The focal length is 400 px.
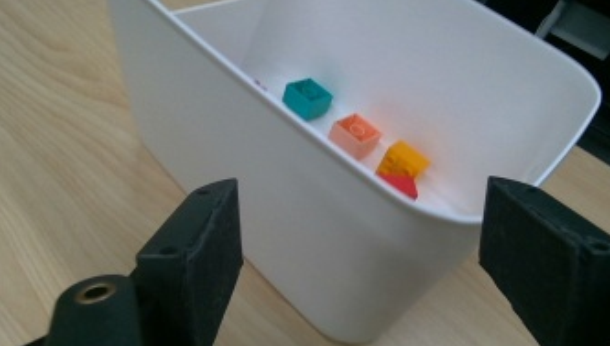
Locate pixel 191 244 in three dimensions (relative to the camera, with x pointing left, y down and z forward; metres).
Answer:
(0.020, 0.012, 0.070)

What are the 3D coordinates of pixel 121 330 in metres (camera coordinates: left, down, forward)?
(0.025, 0.022, 0.056)

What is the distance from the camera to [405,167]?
0.999ft

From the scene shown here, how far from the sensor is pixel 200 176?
24.3cm

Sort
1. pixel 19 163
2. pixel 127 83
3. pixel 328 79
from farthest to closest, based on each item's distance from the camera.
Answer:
1. pixel 328 79
2. pixel 19 163
3. pixel 127 83

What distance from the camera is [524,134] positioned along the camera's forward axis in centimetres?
25.6

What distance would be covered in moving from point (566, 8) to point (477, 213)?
1.808 m

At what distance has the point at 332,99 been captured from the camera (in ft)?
1.212

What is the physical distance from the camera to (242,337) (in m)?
0.234

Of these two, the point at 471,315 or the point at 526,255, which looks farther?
the point at 471,315

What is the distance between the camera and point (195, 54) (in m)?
0.172

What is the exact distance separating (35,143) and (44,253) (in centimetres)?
9.6

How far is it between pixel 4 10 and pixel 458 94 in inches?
16.74

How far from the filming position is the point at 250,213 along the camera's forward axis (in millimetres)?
215

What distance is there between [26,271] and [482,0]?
90.57 inches

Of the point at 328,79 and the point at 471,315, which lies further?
the point at 328,79

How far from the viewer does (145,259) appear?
0.067m

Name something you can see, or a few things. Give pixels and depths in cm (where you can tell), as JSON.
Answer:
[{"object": "salmon-orange brick", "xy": [354, 136], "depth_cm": 33.0}, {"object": "red brick", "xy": [402, 183]}, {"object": "teal brick", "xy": [306, 97], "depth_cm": 35.3}, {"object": "yellow-orange brick", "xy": [402, 158], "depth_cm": 30.7}]
